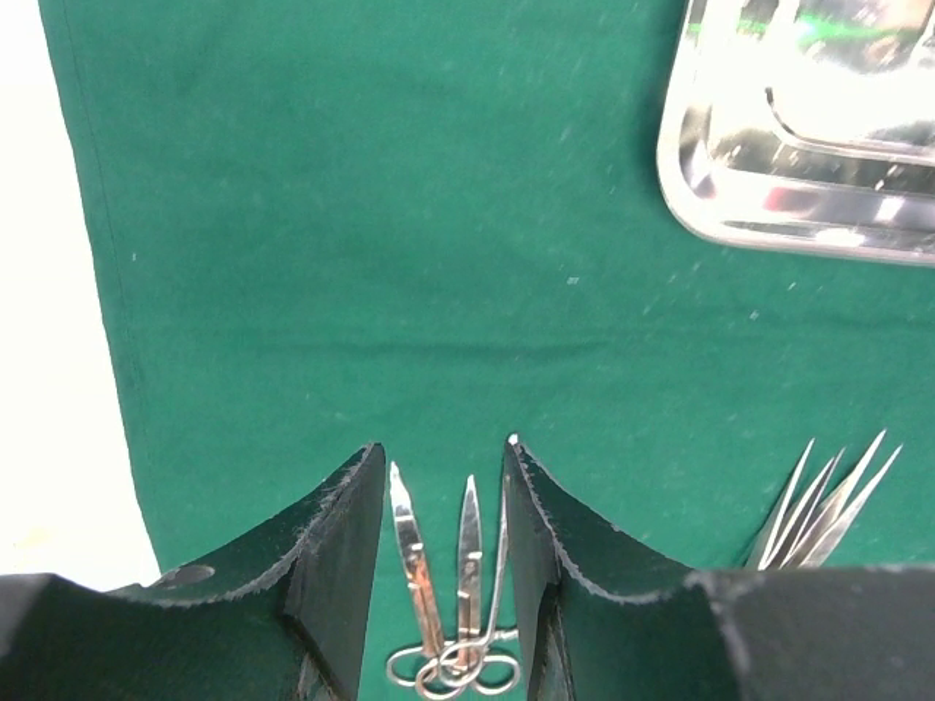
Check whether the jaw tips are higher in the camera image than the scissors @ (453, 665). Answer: yes
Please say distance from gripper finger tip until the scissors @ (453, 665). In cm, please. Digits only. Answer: 19.6
